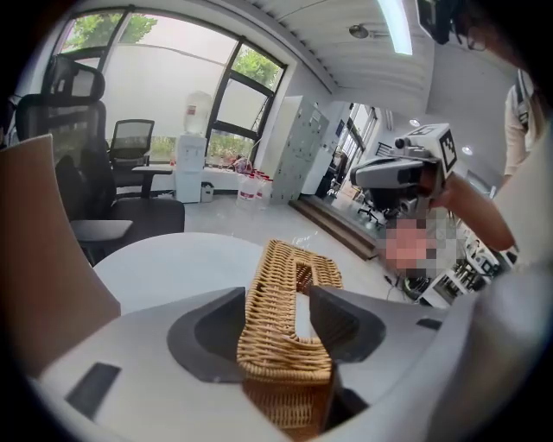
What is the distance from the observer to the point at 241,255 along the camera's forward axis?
0.275m

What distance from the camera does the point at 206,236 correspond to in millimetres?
281

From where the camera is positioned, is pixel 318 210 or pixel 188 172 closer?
pixel 188 172

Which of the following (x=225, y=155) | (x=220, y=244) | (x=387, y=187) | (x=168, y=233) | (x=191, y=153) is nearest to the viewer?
(x=387, y=187)

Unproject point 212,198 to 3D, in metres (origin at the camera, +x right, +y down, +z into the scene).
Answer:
(-1.028, -0.376, 1.921)

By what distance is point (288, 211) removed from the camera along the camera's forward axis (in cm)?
241.1

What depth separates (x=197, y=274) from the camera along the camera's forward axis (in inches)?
7.89

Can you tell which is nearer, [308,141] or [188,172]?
[188,172]

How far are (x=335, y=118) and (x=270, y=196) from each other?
2.791 meters

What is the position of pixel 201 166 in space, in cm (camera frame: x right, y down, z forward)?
(-93.0, -68.4, 138.7)

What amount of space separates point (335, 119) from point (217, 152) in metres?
3.012

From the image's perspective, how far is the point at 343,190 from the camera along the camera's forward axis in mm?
5531

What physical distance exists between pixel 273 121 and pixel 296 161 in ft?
2.731

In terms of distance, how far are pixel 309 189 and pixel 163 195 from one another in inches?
107.82

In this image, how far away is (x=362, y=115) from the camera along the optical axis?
3.627 meters

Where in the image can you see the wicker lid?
[281,258]

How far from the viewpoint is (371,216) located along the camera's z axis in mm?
3156

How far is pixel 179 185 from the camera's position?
1335 mm
